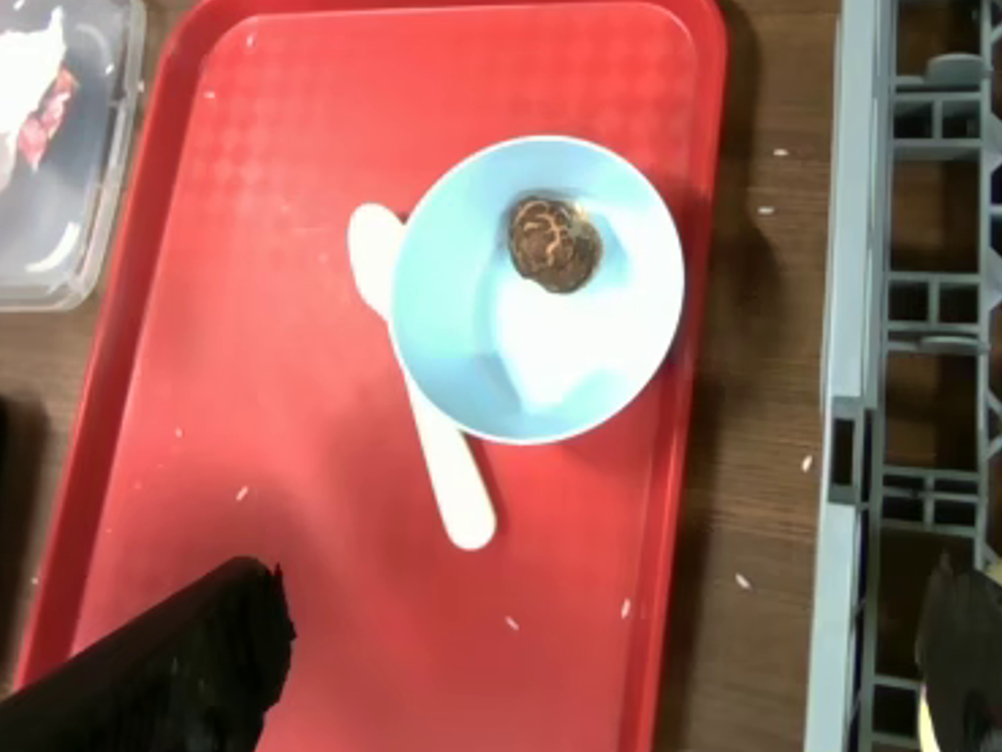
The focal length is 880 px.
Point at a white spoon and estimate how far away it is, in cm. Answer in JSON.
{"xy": [373, 229], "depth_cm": 40.1}
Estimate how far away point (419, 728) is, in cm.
35.6
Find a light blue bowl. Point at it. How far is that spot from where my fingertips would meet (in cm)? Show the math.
Where the fingertips would meet: pixel (594, 603), depth ≈ 9.5 cm
Light blue bowl: pixel (530, 362), depth ≈ 37.3 cm
Ahead = object depth - fingertip depth = 37.3 - 9.5 = 27.8 cm
Right of the fingertips ≈ -2.8 cm
Down from the fingertips ≈ 0.0 cm
Total distance = sqrt(ahead^2 + right^2 + down^2) = sqrt(27.8^2 + (-2.8)^2 + 0.0^2) = 27.9 cm
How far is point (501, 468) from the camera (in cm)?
37.0
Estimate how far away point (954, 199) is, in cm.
33.7
